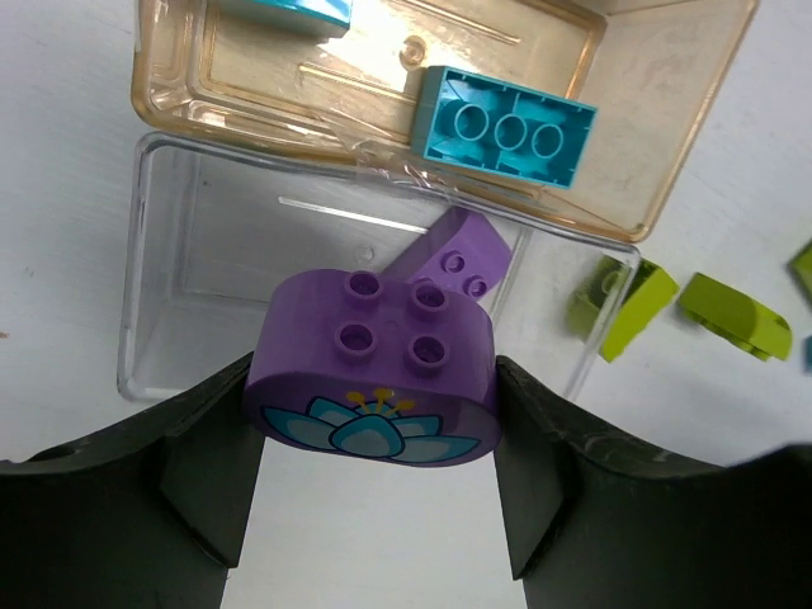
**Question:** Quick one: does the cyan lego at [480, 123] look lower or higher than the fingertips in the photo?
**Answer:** Higher.

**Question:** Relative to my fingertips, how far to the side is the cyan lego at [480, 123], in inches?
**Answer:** 1.4 in right.

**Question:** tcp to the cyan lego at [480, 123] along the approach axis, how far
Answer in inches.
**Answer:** Approximately 3.4 in.

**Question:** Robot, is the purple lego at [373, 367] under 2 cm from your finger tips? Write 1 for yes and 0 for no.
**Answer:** 0

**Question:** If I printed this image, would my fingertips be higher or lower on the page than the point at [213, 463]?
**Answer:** Higher.

